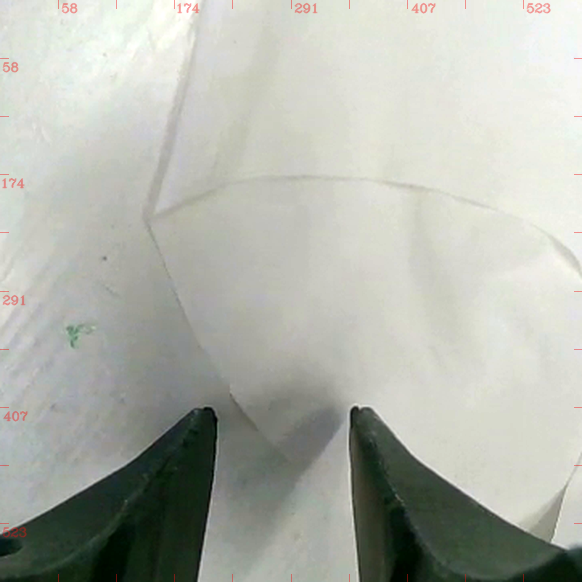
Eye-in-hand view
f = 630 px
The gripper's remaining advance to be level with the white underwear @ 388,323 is 2.0 centimetres.
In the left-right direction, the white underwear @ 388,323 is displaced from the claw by 2.6 centimetres right.
